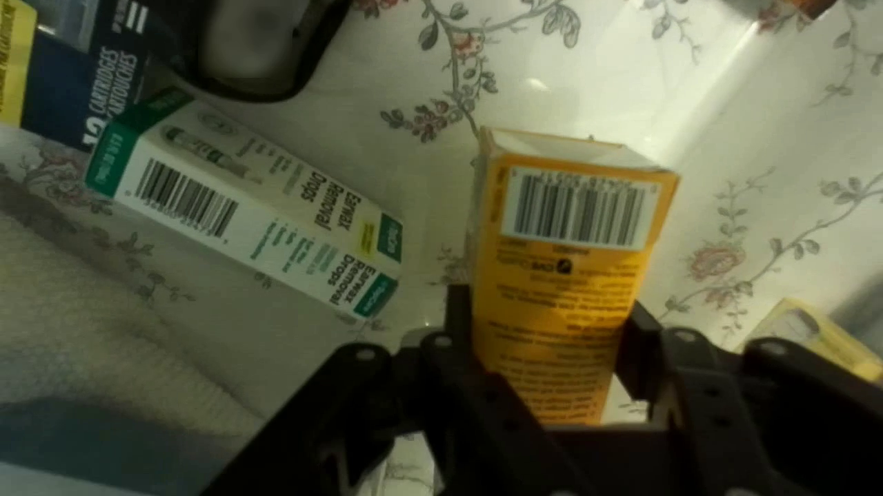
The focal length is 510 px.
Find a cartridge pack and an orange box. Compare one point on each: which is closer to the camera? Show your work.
Cartridge pack: pixel (75, 76), depth ≈ 17.0 cm
Orange box: pixel (568, 275), depth ≈ 13.4 cm
Comparison: 13.4 < 17.0
Answer: orange box
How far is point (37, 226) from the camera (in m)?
0.209
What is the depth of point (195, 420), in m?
0.222
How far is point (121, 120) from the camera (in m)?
0.156
